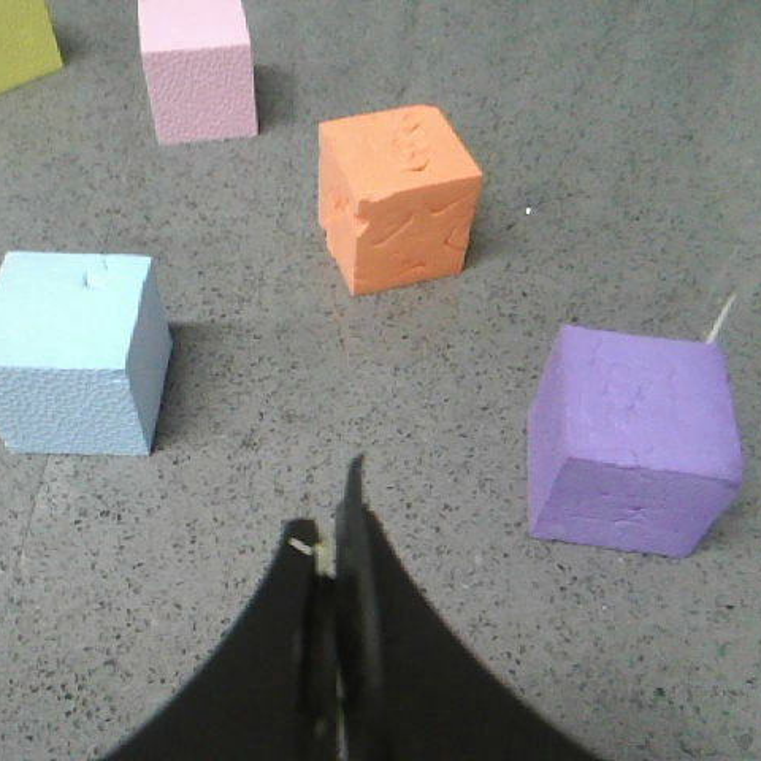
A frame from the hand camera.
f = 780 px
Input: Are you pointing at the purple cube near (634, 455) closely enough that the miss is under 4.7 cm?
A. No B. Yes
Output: A.
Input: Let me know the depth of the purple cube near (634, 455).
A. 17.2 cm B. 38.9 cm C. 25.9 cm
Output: C.
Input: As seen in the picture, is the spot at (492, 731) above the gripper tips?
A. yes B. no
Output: B.
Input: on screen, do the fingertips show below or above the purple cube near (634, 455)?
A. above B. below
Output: B.
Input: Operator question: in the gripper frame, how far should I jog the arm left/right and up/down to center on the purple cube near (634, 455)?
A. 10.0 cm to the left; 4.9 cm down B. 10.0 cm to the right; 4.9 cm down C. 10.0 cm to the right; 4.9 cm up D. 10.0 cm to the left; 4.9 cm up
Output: B.
